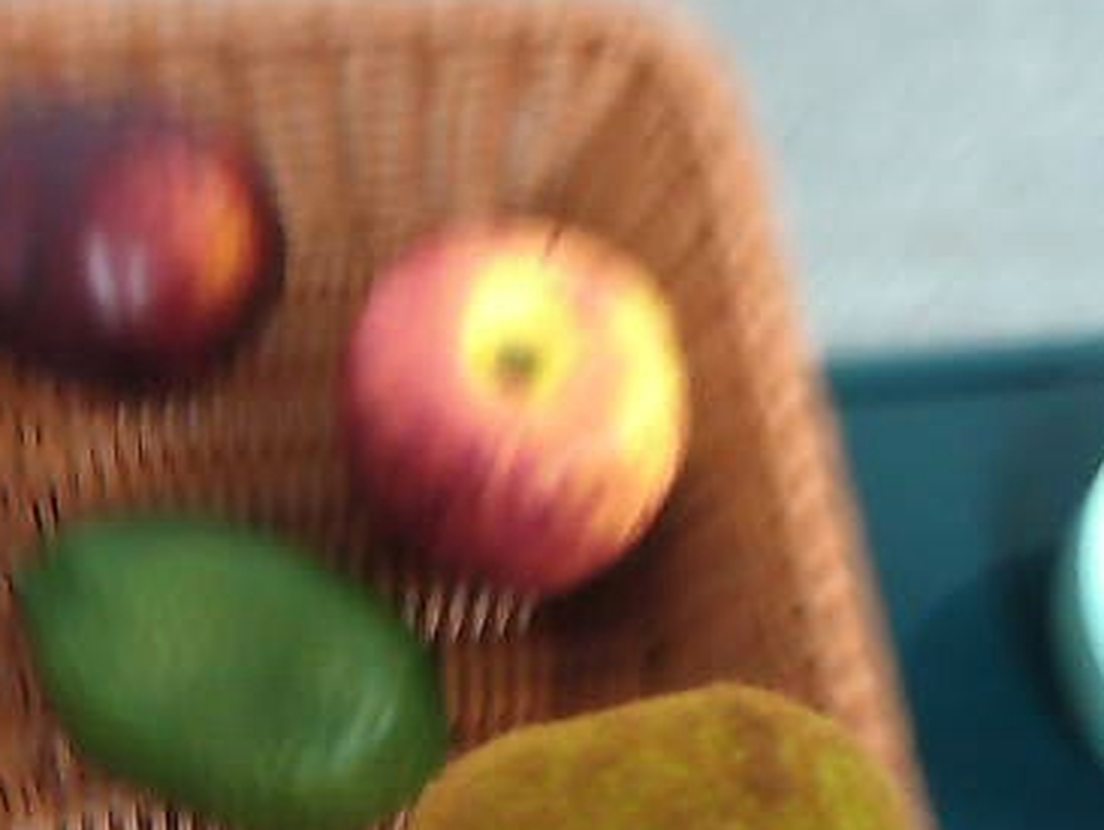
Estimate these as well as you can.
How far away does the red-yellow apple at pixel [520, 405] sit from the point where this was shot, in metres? It's roughly 0.260 m from the lens.
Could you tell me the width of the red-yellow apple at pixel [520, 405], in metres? About 0.066 m.
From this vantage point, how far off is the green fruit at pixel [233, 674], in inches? It's roughly 9.7 in from the lens.
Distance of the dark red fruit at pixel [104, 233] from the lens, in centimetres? The dark red fruit at pixel [104, 233] sits about 26.6 cm away.
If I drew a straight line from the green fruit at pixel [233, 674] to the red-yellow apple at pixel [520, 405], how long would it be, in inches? About 2.8 in apart.
